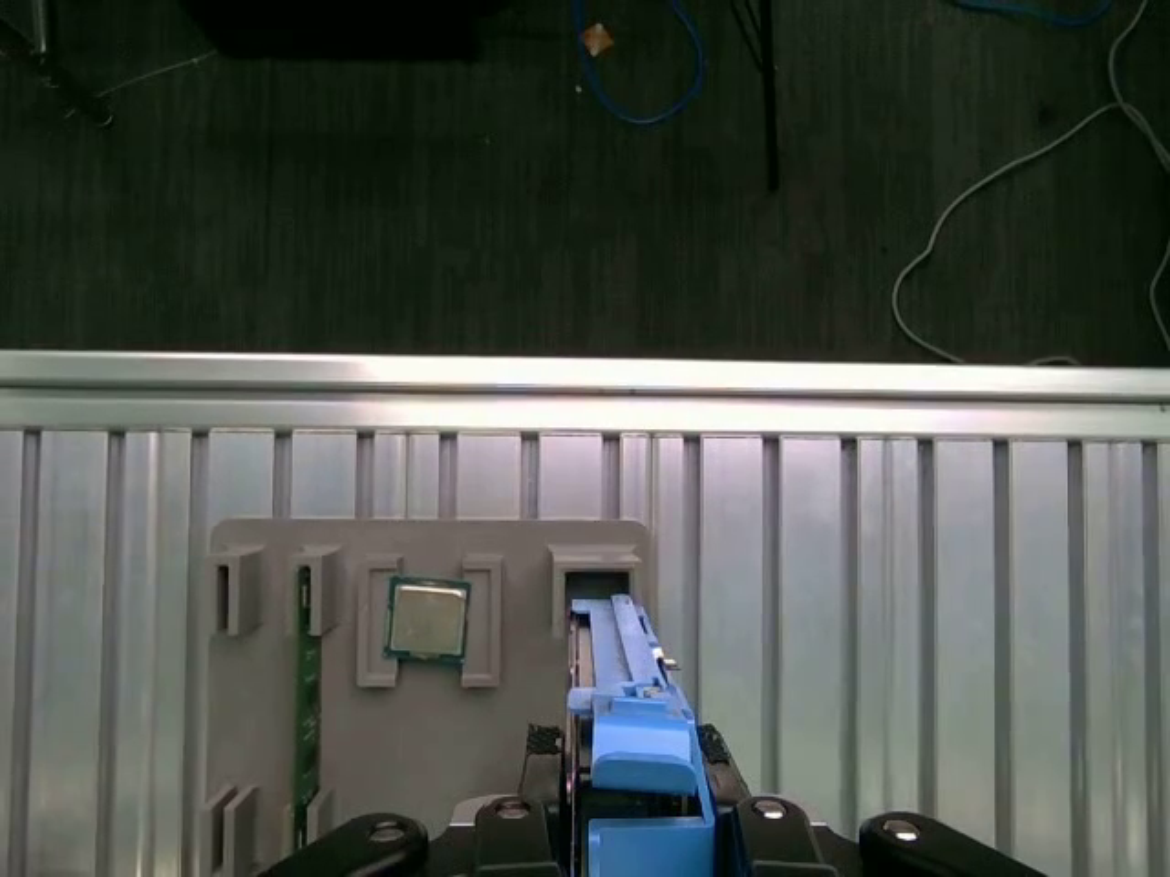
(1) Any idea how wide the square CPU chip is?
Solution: 0.035m
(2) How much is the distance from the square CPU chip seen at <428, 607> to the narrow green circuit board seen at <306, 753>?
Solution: 0.084m
